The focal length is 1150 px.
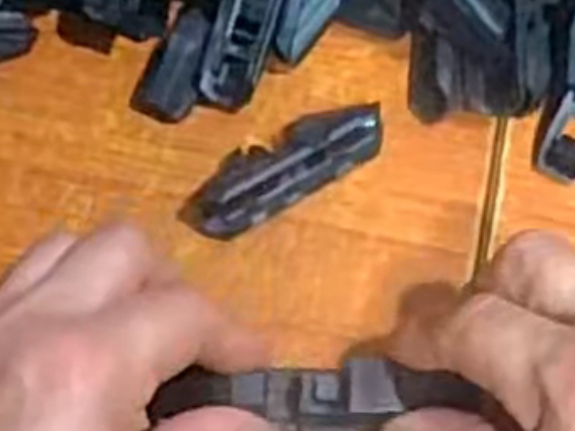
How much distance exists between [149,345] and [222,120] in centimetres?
12.6

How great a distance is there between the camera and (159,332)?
0.312m

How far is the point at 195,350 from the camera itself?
32.1 centimetres

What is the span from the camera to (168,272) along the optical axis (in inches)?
13.76

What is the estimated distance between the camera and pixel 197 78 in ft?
1.346

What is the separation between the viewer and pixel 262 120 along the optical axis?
41.4 centimetres

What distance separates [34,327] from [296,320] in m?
0.103

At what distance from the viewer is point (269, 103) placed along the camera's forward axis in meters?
0.418

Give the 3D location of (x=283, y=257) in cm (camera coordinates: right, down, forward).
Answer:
(-0.1, 1.4, 39.3)

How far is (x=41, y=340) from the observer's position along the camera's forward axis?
0.987 feet

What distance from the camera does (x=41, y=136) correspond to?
1.340 feet

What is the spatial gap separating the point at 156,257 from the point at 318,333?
65mm

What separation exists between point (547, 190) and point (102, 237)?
159 millimetres

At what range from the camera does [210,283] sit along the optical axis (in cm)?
38.4

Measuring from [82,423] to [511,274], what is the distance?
124 millimetres

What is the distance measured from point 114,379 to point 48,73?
159mm

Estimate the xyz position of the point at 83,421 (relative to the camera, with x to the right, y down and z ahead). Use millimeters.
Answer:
(-51, 52, 292)

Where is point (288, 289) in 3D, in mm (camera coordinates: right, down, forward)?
(0, 25, 387)
